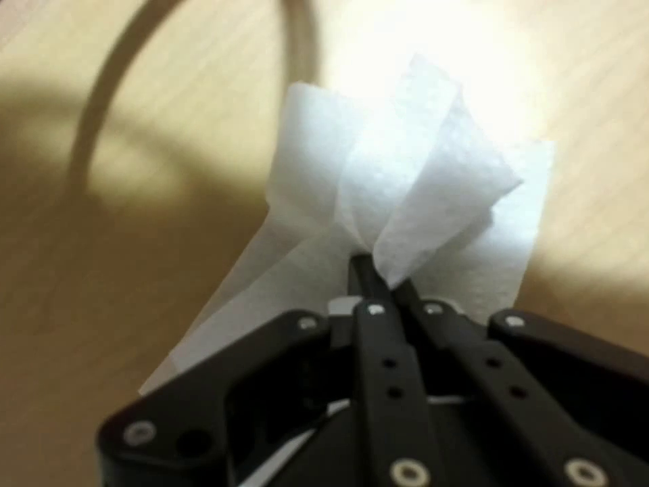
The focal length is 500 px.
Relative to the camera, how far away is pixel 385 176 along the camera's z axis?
0.545 feet

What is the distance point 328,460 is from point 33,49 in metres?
0.20

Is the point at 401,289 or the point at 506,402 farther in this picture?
the point at 401,289

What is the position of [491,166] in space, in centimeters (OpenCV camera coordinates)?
(5.2, -2.4, 16.0)

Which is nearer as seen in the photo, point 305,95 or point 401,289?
point 401,289

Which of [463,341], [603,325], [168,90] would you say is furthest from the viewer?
[168,90]

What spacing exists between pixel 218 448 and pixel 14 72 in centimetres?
19.2

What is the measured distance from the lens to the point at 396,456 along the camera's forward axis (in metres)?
0.07

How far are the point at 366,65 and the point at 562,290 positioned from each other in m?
0.10

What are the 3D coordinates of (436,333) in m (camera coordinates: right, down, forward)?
(0.026, 0.021, 0.120)

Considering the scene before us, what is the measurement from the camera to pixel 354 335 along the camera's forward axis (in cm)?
11.8

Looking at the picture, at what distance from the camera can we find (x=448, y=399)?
100mm

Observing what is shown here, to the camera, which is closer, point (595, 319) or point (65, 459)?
point (595, 319)

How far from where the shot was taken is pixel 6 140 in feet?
0.66

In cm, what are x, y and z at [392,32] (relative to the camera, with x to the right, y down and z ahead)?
(2.3, -7.3, 17.3)

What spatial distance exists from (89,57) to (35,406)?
149 millimetres

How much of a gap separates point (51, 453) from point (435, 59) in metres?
0.22

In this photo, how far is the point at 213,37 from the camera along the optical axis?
0.18 meters

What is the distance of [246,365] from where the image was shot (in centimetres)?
10.3

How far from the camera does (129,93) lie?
19.1cm

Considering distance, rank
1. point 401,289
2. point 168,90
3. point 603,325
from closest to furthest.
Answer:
point 401,289 → point 603,325 → point 168,90

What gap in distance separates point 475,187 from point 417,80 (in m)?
0.04

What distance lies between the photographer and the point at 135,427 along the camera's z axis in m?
0.09
